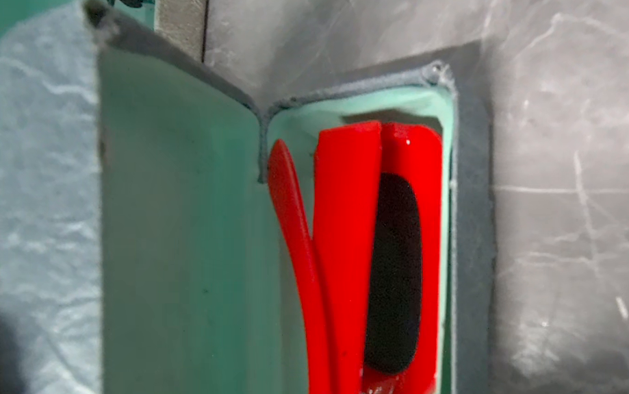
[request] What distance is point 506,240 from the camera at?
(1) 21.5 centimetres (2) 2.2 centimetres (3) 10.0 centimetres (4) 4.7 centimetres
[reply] 3
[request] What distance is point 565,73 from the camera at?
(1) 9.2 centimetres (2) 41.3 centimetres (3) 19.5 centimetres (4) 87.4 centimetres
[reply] 1
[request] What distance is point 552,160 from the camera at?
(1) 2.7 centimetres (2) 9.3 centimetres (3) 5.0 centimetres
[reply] 2
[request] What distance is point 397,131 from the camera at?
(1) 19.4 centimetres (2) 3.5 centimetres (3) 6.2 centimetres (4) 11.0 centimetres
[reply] 4
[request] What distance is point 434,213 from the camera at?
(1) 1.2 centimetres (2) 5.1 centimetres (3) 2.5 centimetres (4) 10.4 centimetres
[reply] 4
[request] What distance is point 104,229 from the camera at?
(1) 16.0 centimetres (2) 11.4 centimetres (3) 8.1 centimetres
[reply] 3
